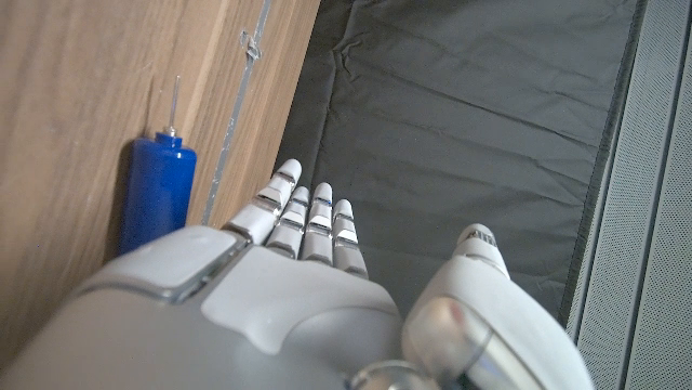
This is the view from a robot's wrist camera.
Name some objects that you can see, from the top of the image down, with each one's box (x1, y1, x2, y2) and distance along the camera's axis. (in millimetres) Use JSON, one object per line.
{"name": "black fabric sheet", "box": [277, 0, 635, 315], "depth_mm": 598}
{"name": "blue needle-tip bottle", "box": [119, 76, 197, 255], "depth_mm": 148}

